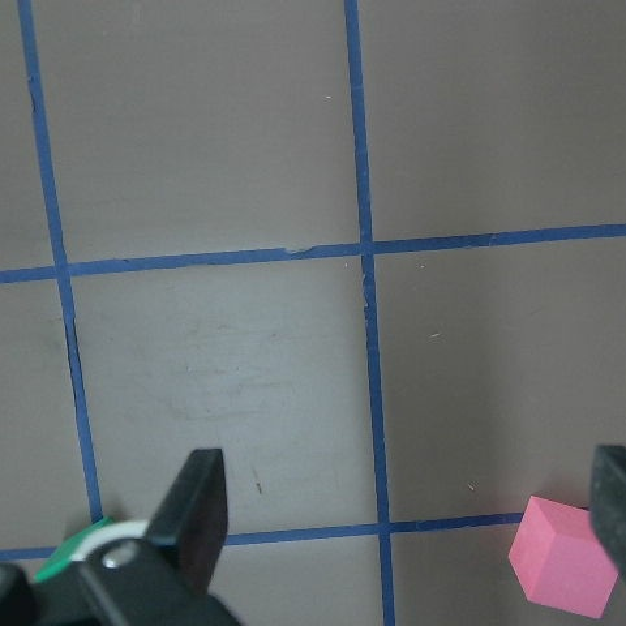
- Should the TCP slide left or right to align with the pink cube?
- Right
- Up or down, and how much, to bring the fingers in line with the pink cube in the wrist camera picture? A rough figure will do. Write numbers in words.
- Down: twenty-two centimetres
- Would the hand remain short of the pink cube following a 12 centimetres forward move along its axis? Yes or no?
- Yes
